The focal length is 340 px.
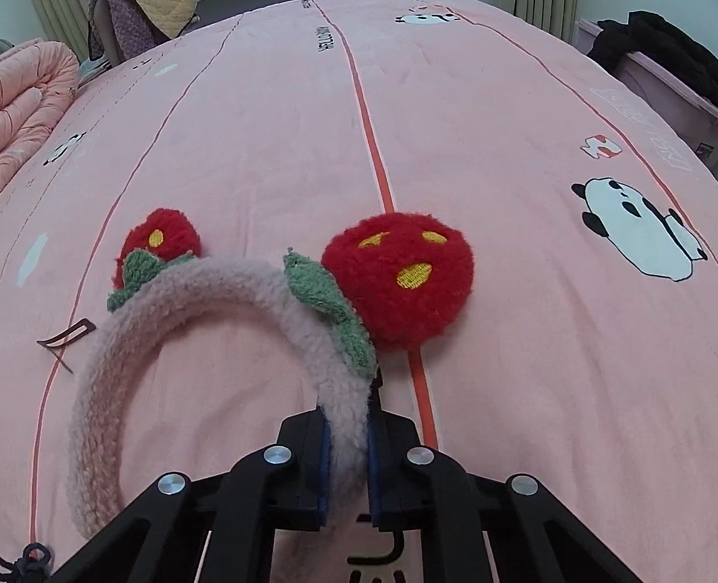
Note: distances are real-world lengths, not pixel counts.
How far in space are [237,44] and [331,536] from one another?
80.3 centimetres

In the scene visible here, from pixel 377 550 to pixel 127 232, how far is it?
0.277 meters

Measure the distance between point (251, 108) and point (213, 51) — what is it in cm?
46.8

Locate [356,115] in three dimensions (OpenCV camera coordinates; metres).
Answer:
(-0.001, -0.152, 0.263)

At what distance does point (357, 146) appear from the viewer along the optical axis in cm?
23.5

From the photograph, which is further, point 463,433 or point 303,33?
point 303,33

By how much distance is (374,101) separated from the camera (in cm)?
27.6

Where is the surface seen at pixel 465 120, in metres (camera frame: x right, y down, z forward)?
(0.087, -0.141, 0.242)

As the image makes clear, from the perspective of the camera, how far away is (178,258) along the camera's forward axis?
15.9 cm

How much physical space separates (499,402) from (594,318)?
0.227ft

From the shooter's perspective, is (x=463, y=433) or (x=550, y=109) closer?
(x=463, y=433)

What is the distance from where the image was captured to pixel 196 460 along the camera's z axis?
0.125 meters

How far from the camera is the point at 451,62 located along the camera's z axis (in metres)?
0.324

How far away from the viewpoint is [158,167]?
277 mm

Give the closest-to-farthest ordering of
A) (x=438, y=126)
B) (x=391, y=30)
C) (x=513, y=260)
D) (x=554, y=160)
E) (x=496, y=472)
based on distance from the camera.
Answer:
1. (x=496, y=472)
2. (x=513, y=260)
3. (x=554, y=160)
4. (x=438, y=126)
5. (x=391, y=30)

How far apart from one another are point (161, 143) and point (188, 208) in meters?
0.167

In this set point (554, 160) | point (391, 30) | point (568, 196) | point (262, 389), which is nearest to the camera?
point (262, 389)

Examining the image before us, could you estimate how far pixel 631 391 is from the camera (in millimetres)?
116

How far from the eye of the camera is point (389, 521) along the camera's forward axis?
0.202 feet

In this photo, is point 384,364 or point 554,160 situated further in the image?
point 554,160

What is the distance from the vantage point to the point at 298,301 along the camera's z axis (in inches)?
4.67

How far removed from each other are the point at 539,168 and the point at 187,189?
0.877 ft

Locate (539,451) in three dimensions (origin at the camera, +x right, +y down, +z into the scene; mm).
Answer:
(75, 64, 113)
